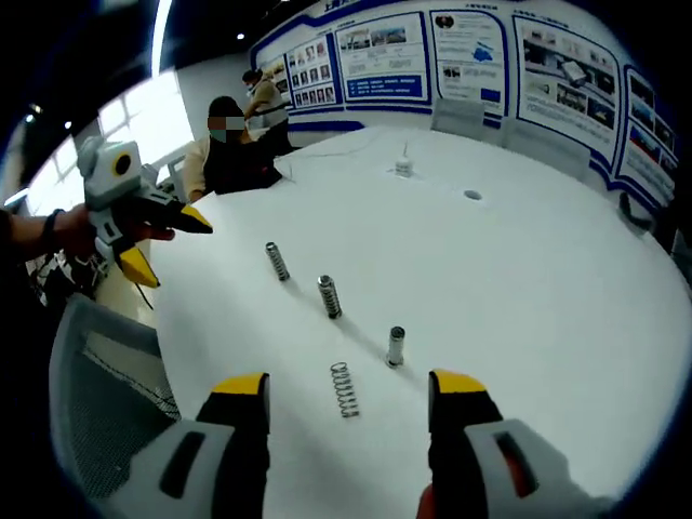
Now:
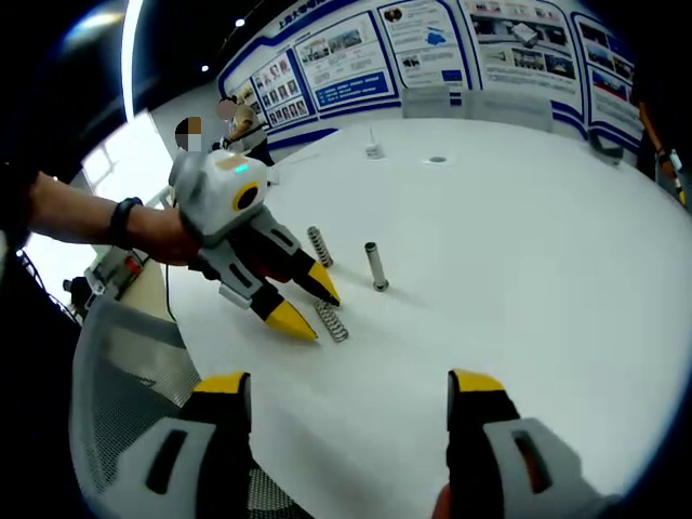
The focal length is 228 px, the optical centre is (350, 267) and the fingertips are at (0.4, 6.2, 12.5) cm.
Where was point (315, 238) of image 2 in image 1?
[327, 290]
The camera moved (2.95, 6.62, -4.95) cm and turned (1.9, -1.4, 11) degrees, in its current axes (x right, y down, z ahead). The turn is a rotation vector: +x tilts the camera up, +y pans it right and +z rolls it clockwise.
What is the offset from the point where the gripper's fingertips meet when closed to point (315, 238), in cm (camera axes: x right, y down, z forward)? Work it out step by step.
Same point in image 1: (327, 290)
Lens distortion: small
Corrected for the turn = (327, 290) rotated by (-1.9, 1.4, -11) degrees = (338, 301)
Parallax in y = 301 - 238 = 63 px
Pixels from centre = 301 - 267 = 34 px
Depth = (focal length × move down - pixels from centre × move ahead) / parallax = (228 × 6.62 - 34 × (-4.95)) / 63 = (1509.36 - (-168.3)) / 63 = 1677.66 / 63 = 26.6 cm
Right of the camera = (x - centre x) × depth / focal length = (315 - 350) × 26.6 / 228 = -4.1 cm
Down from the camera = (y - centre y) × depth / focal length = (238 - 267) × 26.6 / 228 = -3.4 cm
From the fingertips = (right, down, depth) - fingertips = (-4.1, -3.4, 26.6) - (0.4, 6.2, 12.5) = (-4.5, -9.6, 14.1) cm
Between the fingers? no
